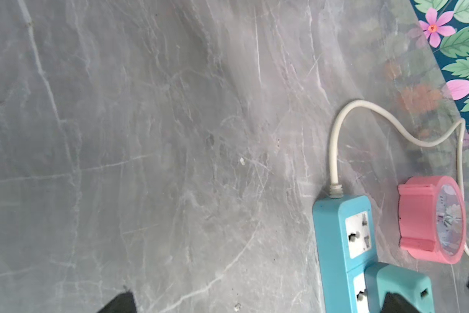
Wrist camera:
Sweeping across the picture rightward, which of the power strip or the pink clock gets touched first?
The power strip

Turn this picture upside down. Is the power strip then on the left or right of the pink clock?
Right

